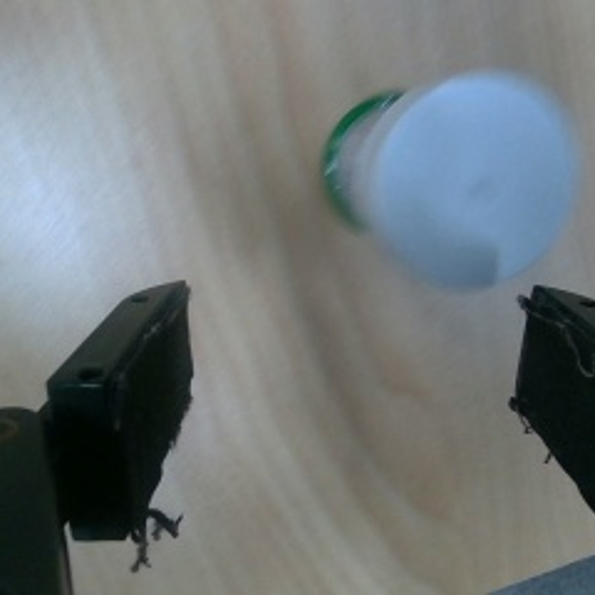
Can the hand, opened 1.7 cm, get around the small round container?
no

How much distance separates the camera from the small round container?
9.9 cm

